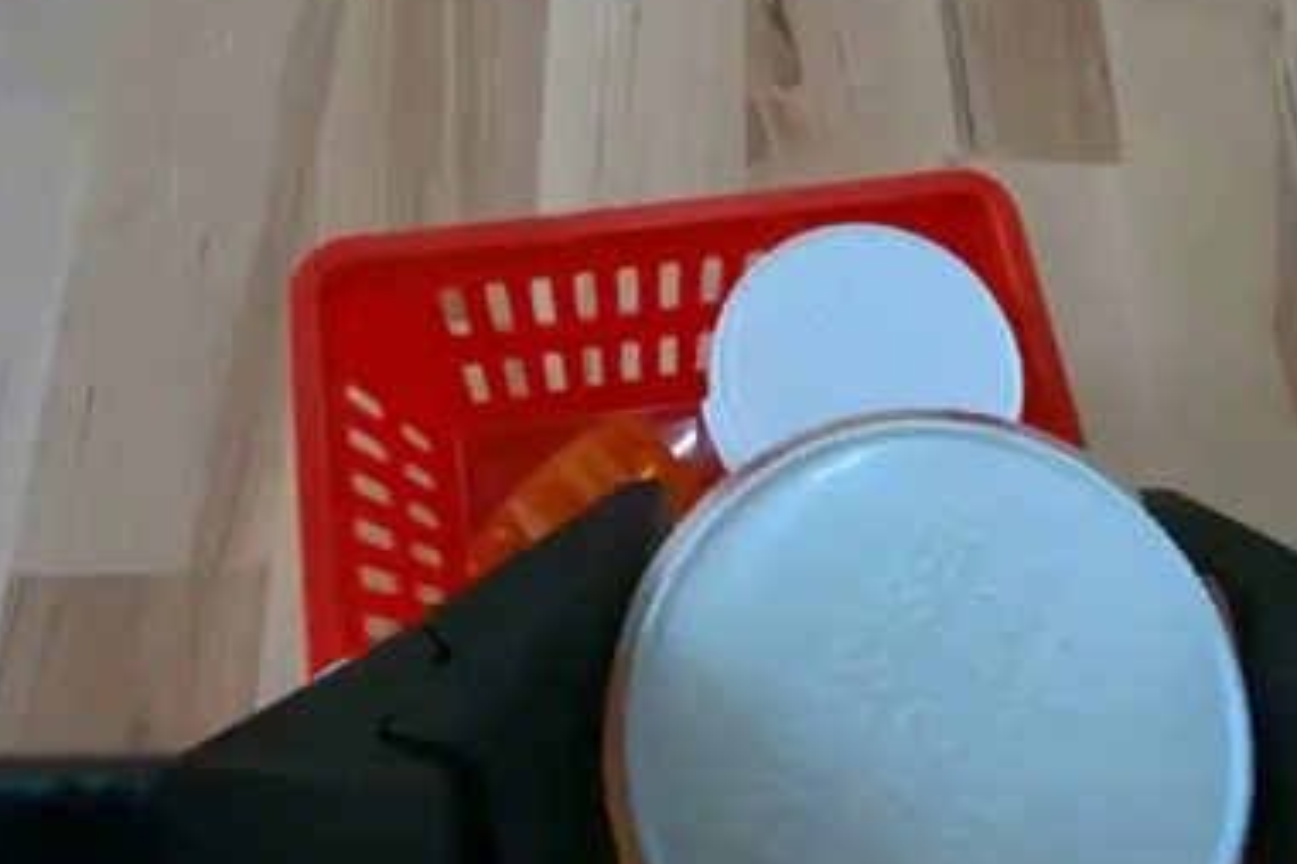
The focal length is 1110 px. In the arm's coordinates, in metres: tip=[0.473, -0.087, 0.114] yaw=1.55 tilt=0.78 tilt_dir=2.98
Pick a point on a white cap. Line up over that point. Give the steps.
White cap: pixel (936, 742)
Spot straight below the gripper: (915, 547)
Offset right in the picture ≈ -0.007 m
Offset up in the picture ≈ -0.021 m
Picture right, in the arm's axes = (cos(yaw), sin(yaw)) = (cos(1.55), sin(1.55)) = (0.021, 1.000)
Picture up, in the arm's axes = (-sin(yaw), cos(yaw)) = (-1.000, 0.021)
Move = offset right × picture right + offset up × picture up = -0.007 × (0.021, 1.000) + (-0.021) × (-1.000, 0.021) = (0.021, -0.007) m
Target = tip + move = (0.473, -0.087) + (0.021, -0.007) = (0.494, -0.094) m
Length of the move = √(0.021² + (-0.007)²) = 0.022 m
Lined up before moving (within 0.02 m)? 0.022 ≥ 0.02, so no
